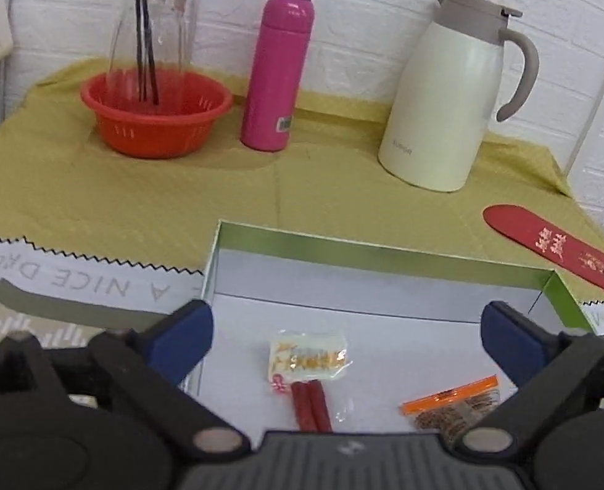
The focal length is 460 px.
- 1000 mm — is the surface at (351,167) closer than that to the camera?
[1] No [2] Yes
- 2
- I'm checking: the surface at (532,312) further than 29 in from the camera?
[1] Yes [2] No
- 2
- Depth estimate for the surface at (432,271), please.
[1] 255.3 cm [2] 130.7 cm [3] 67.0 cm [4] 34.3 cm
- 4
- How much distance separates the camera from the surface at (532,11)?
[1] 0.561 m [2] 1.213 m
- 1
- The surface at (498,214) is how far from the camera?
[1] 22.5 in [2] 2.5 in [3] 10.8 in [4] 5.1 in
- 1
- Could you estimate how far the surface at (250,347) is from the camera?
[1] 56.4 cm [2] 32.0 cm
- 2
